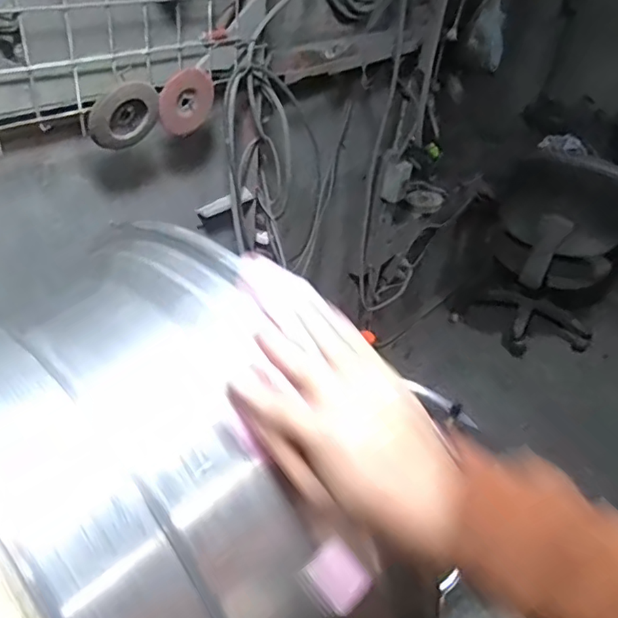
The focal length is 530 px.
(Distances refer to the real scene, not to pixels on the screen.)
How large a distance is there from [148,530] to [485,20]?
1932 millimetres

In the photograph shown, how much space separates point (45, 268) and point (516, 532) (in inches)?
25.58

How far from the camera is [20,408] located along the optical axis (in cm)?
26.7

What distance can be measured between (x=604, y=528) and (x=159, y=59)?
0.649 meters

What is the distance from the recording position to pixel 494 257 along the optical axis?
1.855 meters

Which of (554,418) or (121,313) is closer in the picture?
(121,313)

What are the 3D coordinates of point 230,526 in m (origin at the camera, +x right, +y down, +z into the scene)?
(-0.046, 0.124, 0.299)

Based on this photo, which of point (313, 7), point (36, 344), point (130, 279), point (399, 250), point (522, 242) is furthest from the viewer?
point (522, 242)

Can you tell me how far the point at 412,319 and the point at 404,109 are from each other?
818mm

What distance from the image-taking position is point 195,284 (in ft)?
1.178

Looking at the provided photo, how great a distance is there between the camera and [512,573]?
27.5cm

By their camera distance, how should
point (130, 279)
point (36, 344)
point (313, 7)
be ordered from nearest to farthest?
point (36, 344) < point (130, 279) < point (313, 7)

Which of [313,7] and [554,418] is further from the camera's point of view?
[554,418]

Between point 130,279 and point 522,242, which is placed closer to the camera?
point 130,279

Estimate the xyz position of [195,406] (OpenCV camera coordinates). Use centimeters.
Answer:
(-6.9, 5.9, 31.3)

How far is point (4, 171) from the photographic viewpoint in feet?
1.926

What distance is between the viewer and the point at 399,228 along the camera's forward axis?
1505mm

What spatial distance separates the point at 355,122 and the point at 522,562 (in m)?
1.064

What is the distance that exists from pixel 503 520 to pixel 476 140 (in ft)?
5.664

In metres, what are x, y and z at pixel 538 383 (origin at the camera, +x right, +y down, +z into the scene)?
(0.752, 0.249, 1.872)

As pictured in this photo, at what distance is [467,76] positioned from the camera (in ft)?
6.060

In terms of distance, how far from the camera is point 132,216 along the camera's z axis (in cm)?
77.4

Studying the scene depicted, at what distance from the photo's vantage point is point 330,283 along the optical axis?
57.49 inches
